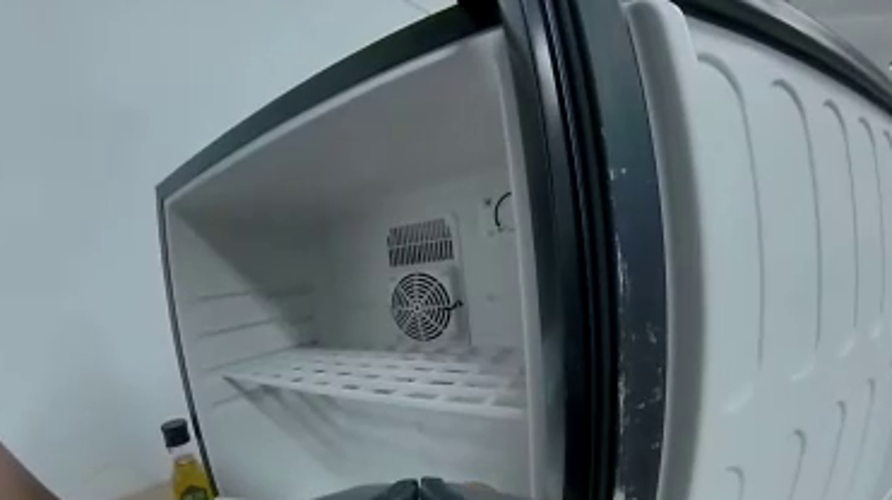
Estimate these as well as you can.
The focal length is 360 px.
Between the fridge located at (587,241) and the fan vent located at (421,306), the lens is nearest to the fridge.
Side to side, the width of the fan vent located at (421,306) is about 8.0 centimeters.
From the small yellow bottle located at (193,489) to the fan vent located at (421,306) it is 36.1 centimeters.
